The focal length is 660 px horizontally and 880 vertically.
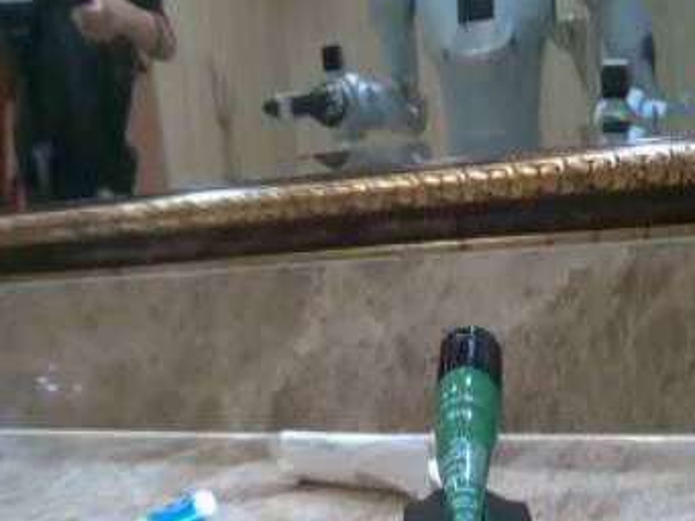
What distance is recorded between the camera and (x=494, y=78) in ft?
4.115

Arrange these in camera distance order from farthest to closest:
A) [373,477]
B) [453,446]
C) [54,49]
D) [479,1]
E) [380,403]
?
[54,49]
[479,1]
[380,403]
[373,477]
[453,446]

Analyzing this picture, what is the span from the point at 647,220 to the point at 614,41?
78.5 cm

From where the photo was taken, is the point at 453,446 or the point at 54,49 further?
the point at 54,49

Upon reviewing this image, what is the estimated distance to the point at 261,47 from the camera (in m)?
2.661

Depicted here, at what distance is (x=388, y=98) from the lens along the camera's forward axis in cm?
132.2

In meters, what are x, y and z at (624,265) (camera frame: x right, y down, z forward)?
(0.217, 0.003, 0.500)

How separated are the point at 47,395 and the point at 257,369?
0.247 metres

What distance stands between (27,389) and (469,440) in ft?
2.103

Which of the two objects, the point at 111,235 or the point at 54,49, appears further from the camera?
the point at 54,49

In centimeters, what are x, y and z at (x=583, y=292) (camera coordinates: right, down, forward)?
(18.9, 1.9, 51.4)

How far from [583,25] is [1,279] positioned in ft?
3.245

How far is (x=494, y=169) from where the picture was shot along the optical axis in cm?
51.3

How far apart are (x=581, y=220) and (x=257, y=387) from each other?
317 mm

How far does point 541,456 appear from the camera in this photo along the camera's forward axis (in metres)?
0.512

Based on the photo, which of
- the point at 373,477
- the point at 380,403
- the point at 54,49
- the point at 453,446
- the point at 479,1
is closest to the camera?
the point at 453,446

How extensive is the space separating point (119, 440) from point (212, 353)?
0.128 meters

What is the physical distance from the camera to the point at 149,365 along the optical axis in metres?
0.674

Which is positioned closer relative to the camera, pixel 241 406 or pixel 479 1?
pixel 241 406

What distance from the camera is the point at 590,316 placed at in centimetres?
51.5

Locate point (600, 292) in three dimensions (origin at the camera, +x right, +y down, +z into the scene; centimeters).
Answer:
(20.1, 1.9, 50.9)

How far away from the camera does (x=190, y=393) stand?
2.172 ft

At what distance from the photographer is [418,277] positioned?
0.563 meters
